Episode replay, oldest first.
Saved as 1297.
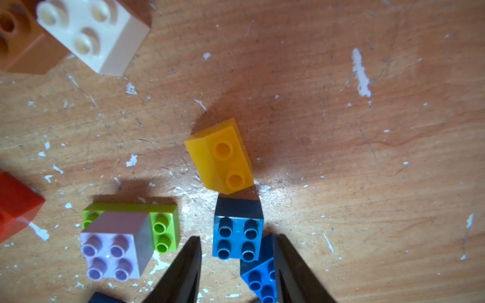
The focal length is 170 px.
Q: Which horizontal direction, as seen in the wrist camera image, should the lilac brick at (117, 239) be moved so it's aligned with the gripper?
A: Right
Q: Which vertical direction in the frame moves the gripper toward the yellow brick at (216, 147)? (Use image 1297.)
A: Up
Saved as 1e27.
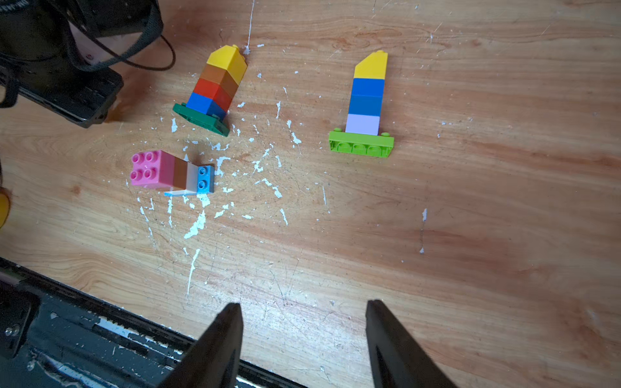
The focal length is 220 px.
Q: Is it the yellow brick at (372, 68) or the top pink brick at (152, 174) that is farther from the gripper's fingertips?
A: The yellow brick
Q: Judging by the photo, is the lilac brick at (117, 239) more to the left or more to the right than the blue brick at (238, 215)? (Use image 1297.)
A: Left
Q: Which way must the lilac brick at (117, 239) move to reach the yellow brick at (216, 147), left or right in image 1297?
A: Right
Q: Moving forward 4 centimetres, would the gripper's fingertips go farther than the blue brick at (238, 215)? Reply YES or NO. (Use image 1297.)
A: YES
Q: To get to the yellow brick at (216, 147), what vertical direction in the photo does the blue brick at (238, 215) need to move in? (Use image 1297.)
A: Up
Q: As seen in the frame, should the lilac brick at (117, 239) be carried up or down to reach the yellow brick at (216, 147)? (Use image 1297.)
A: Up
